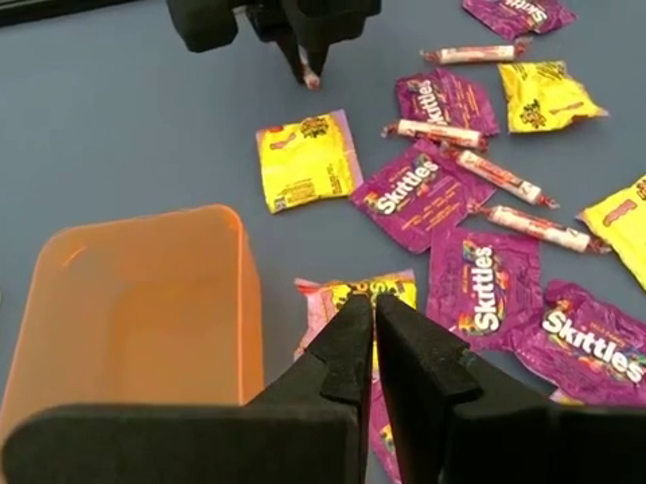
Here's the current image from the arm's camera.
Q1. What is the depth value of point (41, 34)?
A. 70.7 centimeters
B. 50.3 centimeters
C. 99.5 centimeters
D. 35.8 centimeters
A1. B

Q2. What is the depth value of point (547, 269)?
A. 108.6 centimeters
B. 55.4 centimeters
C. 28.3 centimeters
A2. C

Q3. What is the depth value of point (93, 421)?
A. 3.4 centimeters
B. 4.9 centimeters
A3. A

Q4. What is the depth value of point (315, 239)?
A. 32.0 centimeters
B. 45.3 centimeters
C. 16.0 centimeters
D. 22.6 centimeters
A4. A

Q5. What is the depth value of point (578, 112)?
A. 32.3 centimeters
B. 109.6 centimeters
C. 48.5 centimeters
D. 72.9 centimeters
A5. A

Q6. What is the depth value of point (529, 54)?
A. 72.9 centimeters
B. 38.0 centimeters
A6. B

